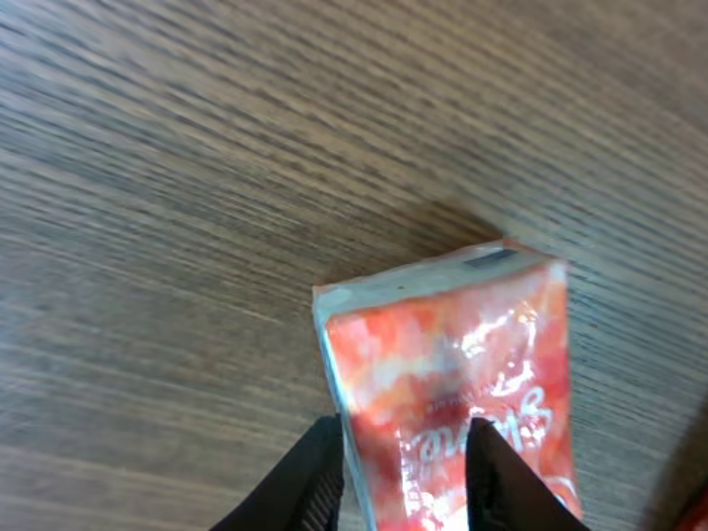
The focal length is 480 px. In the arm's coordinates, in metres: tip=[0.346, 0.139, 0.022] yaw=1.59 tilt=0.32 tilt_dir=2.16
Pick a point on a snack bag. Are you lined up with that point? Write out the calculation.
Snack bag: at (443, 331)
Going straight down, the gripper lands at: (402, 439)
Gap right in the picture ≈ 0.007 m
Gap up in the picture ≈ 0.022 m
Picture right, in the arm's axes = (cos(yaw), sin(yaw)) = (cos(1.59), sin(1.59)) = (-0.019, 1.000)
Picture up, in the arm's axes = (-sin(yaw), cos(yaw)) = (-1.000, -0.019)
Move = gap right · picture right + gap up · picture up = 0.007 · (-0.019, 1.000) + 0.022 · (-1.000, -0.019) = (-0.022, 0.007) m
Goal = tip + move = (0.346, 0.139) + (-0.022, 0.007) = (0.324, 0.146) m
Length of the move = √((-0.022)² + 0.007²) = 0.023 m
Lined up (within 0.02 m)? 0.023 ≥ 0.02, so no
